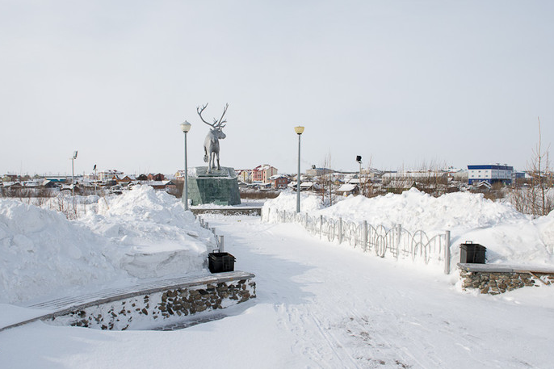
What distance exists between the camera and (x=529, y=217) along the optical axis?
1216cm

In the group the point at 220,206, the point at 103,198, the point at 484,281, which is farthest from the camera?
the point at 220,206

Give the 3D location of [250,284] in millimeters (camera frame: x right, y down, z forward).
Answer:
(-537, 1973, 6992)

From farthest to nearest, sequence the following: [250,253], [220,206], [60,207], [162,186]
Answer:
[162,186] > [220,206] > [60,207] > [250,253]

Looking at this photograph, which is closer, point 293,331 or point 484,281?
point 293,331

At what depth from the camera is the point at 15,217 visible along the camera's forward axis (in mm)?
5549

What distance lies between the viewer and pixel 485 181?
175ft

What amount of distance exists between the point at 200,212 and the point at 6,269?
728 inches

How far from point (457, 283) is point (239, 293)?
15.9ft

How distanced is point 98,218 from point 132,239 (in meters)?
1.06

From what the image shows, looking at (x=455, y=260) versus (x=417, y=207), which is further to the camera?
(x=417, y=207)

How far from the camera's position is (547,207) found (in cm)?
1707

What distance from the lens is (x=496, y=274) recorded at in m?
7.82

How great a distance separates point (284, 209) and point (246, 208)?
12.4 ft

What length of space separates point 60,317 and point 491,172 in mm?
63562

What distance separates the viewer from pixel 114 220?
7.67m

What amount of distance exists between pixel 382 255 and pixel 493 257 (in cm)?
307

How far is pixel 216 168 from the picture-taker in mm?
25397

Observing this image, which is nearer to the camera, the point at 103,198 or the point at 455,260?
the point at 455,260

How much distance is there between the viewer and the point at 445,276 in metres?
8.74

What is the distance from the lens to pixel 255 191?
5682cm

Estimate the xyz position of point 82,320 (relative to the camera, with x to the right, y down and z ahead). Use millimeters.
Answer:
(-2805, 1955, 4916)

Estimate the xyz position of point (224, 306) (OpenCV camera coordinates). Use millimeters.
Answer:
(-1014, 2299, 6647)
